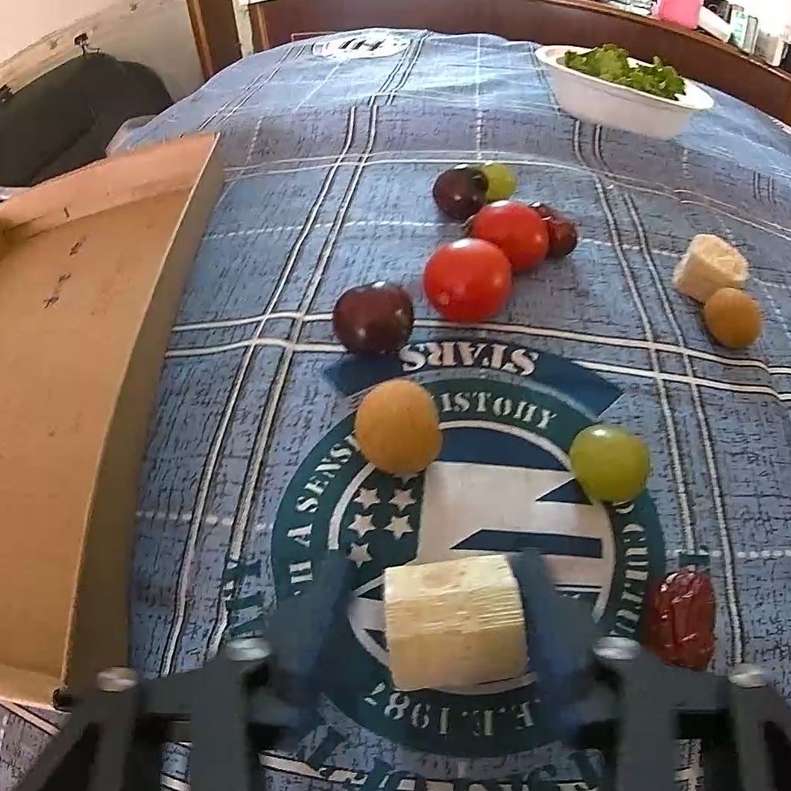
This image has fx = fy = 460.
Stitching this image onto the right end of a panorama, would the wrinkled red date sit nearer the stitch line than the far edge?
no
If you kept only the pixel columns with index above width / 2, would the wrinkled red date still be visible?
yes
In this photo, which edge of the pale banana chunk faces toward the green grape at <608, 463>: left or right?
right
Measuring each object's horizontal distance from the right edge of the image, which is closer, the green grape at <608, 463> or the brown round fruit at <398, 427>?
the green grape
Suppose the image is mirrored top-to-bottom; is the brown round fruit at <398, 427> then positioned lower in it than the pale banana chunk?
yes
